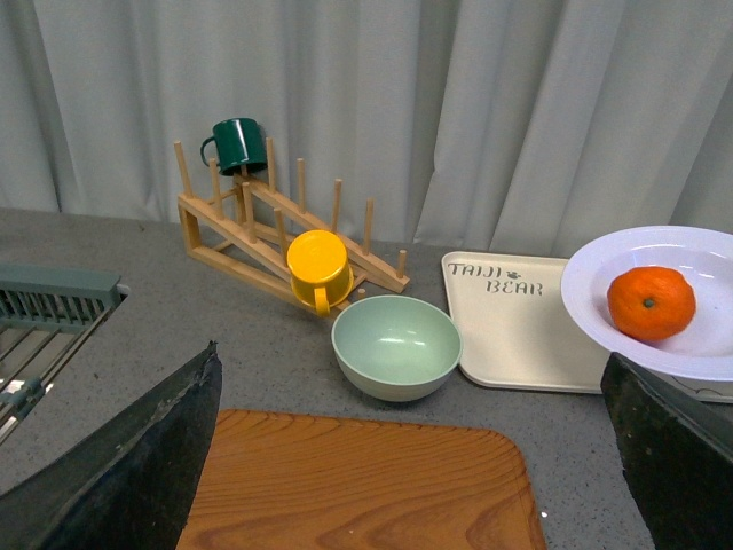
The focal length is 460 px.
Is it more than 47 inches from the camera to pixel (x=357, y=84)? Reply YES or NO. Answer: NO
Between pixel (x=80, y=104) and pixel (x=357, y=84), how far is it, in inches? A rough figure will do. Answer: Roughly 16 inches.
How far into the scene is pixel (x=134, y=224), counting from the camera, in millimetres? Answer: Roughly 763 millimetres from the viewpoint.
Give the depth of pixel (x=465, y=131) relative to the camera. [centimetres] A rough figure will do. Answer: Estimated at 64 centimetres.
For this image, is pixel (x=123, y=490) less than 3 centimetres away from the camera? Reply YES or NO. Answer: NO
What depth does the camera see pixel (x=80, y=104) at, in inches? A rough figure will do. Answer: Somewhere near 26 inches.
